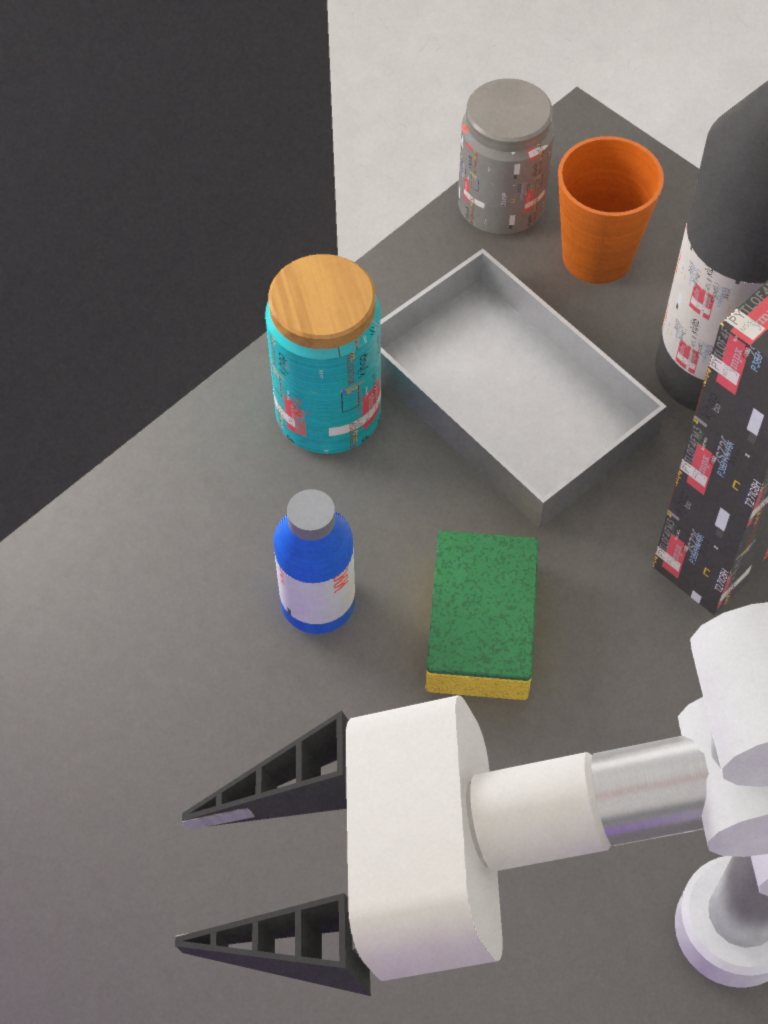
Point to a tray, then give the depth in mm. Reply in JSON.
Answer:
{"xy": [515, 387], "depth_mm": 1234}

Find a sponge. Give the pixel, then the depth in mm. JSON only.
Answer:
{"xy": [482, 615], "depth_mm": 1098}

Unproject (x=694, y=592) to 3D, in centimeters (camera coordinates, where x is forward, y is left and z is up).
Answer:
(113.8, -21.3, -5.5)

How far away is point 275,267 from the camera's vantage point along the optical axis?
1.855 meters

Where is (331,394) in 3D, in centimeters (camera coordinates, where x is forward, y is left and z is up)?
(113.7, 3.6, 8.1)

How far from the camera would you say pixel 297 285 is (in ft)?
3.636

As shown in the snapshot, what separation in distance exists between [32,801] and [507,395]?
44.9cm

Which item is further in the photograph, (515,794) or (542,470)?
(542,470)

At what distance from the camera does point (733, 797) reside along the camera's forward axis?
28.52 inches

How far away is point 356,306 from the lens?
43.27 inches

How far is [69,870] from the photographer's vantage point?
41.28 inches

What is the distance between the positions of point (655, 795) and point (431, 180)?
5.366 ft

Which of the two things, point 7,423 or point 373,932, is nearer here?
point 373,932

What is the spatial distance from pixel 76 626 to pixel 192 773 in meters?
0.138

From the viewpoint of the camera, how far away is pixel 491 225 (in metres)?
1.299

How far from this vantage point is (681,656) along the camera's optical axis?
112.4cm

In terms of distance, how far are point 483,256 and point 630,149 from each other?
5.31 inches

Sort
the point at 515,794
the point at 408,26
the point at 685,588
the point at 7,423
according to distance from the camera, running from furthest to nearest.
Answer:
the point at 408,26, the point at 7,423, the point at 685,588, the point at 515,794

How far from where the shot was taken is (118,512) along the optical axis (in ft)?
3.882
